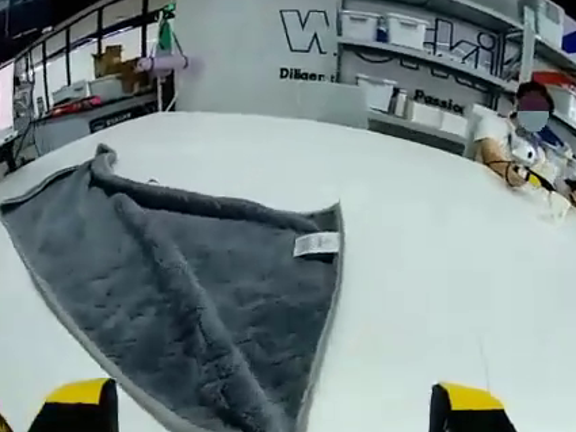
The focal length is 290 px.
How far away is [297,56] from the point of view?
2509 mm

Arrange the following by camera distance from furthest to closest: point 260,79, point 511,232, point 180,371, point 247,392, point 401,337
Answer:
point 260,79, point 511,232, point 401,337, point 180,371, point 247,392

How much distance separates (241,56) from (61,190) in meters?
2.72

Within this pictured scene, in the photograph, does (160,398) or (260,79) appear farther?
(260,79)

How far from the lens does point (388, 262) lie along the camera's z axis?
1.117 feet

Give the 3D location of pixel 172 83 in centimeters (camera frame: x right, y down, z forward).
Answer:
(-122.6, -148.9, 270.3)

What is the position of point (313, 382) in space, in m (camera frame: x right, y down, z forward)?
(0.020, 0.121, 0.183)

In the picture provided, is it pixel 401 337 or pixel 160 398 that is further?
pixel 401 337

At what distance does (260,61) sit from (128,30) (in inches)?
99.12

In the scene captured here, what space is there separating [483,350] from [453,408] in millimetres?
221

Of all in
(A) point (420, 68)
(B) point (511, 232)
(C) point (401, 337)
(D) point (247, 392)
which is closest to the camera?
(D) point (247, 392)

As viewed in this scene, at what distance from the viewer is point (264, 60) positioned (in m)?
2.58

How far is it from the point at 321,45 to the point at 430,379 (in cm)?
286.3

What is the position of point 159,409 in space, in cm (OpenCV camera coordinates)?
(-9.0, 13.3, 15.0)

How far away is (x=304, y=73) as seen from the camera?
2.58 m

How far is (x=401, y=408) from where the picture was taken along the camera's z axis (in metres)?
0.17

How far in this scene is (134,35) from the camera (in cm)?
316.9

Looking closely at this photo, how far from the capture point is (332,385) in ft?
0.63

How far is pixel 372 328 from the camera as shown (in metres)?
0.25

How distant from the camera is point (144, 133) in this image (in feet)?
2.87

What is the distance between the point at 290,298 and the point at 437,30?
297.1 centimetres

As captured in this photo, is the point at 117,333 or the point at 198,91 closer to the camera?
the point at 117,333

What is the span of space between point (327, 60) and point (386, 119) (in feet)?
3.17
